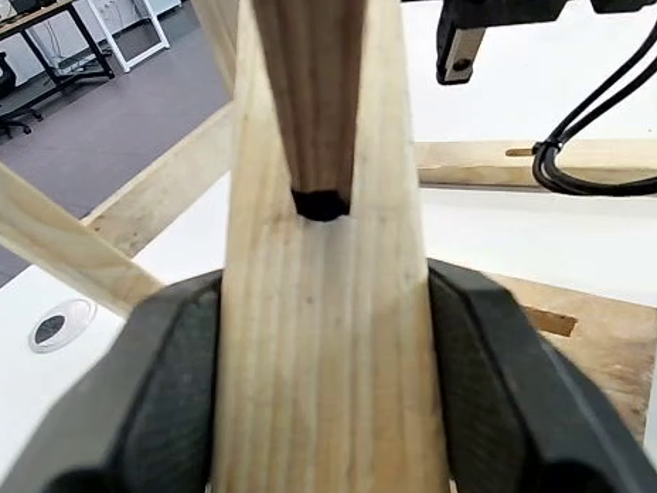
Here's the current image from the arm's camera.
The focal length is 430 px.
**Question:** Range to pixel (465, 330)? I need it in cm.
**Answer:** about 7.2 cm

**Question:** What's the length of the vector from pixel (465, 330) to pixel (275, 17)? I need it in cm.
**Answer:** about 5.4 cm

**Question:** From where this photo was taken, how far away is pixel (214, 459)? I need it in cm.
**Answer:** about 7.3 cm

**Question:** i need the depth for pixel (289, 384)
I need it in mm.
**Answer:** about 76 mm

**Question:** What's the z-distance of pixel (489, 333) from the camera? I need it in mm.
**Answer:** about 67 mm

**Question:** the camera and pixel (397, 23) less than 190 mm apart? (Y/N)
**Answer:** Y

